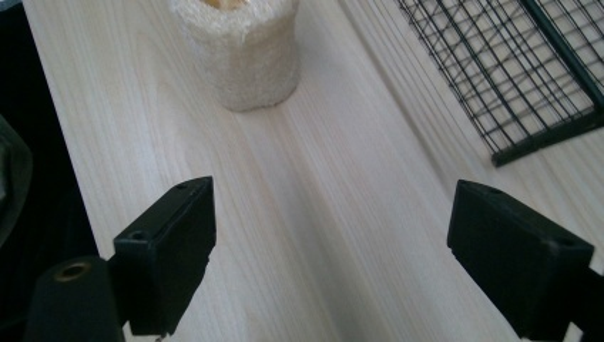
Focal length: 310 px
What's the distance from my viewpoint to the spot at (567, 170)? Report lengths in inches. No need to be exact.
I'd estimate 8 in.
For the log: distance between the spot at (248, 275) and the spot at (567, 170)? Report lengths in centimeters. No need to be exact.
It's about 21 cm.
